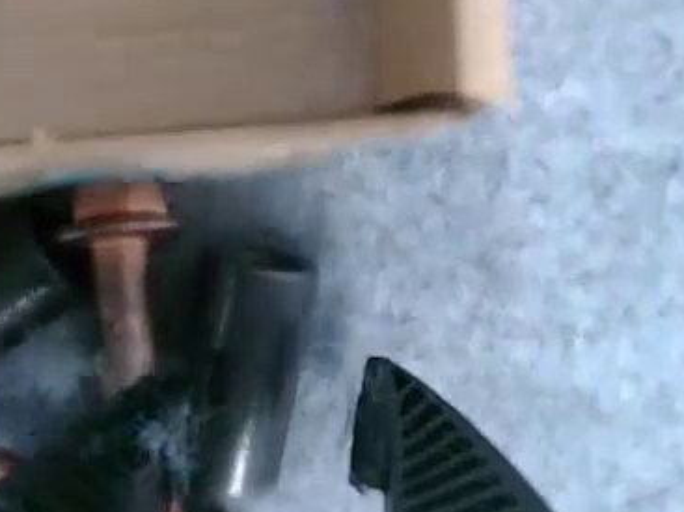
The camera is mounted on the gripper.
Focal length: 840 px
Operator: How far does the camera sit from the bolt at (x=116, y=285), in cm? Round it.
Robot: ~12 cm
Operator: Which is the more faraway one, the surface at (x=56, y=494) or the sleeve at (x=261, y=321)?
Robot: The sleeve at (x=261, y=321)
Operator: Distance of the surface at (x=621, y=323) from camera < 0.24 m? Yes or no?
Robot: Yes
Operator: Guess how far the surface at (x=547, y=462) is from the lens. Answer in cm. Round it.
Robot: ~14 cm
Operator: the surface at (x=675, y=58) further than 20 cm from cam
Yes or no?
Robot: No
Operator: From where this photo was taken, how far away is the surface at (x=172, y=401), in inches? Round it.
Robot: ~5 in
